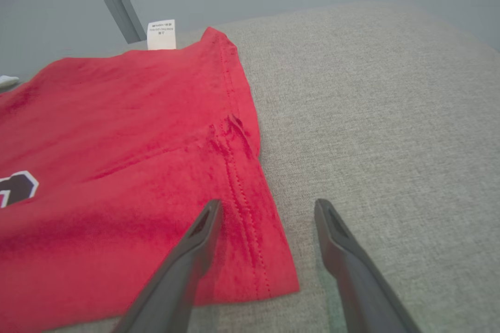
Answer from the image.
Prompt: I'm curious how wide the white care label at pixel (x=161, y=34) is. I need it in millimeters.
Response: 26 mm

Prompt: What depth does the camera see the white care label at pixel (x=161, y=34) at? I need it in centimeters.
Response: 21.0 cm

